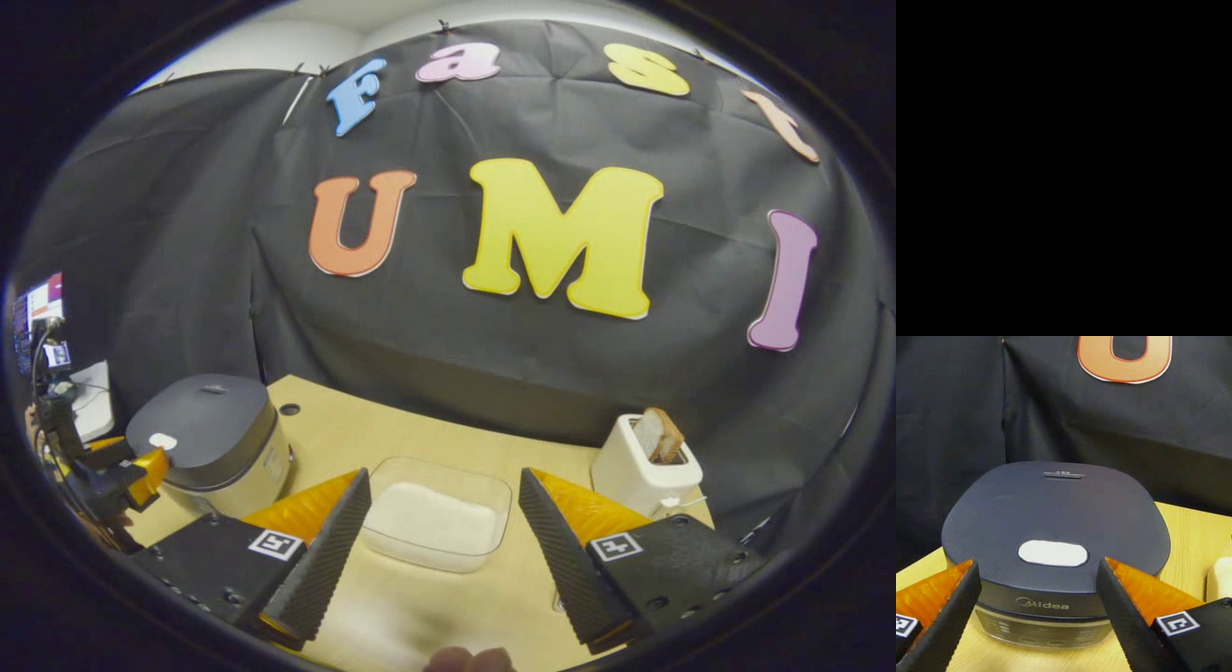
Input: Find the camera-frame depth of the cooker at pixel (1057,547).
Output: ~190mm.
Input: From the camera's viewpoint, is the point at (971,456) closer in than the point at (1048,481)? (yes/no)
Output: No.
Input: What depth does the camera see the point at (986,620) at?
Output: ~195mm.
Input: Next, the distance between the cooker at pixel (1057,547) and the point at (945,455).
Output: ~669mm.
